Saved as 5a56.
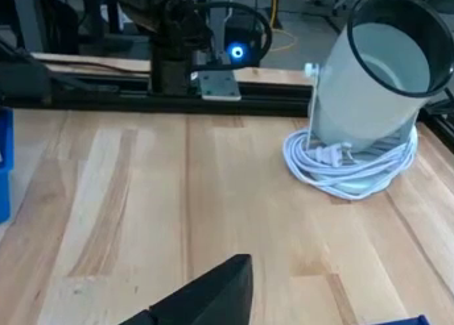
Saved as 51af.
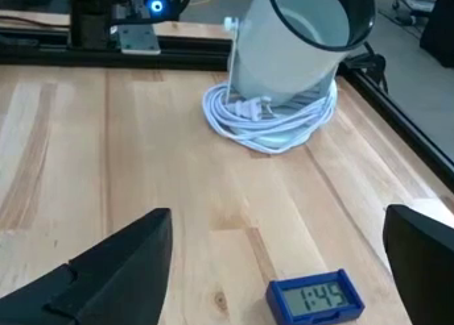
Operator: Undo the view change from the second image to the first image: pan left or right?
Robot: right
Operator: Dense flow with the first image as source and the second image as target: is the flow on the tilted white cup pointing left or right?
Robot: left
